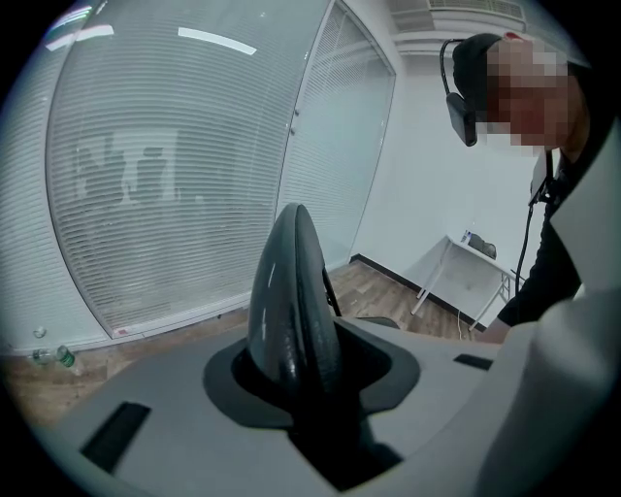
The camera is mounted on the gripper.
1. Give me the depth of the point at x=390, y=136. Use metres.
Somewhere near 1.4 meters.
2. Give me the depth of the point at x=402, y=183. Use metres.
Somewhere near 1.4 meters.
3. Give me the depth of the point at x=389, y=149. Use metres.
Somewhere near 1.4 meters.
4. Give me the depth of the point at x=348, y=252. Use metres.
Somewhere near 1.8 meters.
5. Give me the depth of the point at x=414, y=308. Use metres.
Somewhere near 1.2 meters.
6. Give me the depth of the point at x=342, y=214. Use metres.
Somewhere near 1.4 meters.
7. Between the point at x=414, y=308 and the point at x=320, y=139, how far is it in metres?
They're about 1.7 meters apart.
